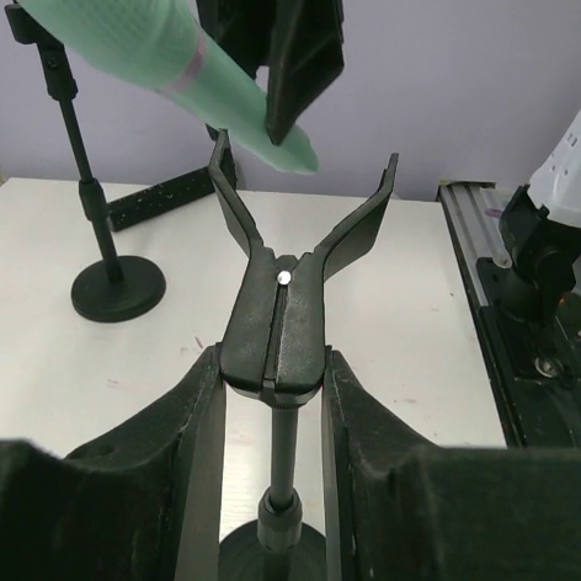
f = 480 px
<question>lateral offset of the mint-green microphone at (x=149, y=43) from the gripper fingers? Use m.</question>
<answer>0.051 meters left</answer>
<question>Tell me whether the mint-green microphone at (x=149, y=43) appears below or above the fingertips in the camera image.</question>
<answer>above</answer>
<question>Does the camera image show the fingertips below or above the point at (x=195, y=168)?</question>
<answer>below</answer>
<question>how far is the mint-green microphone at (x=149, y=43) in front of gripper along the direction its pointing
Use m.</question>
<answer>roughly 0.111 meters</answer>
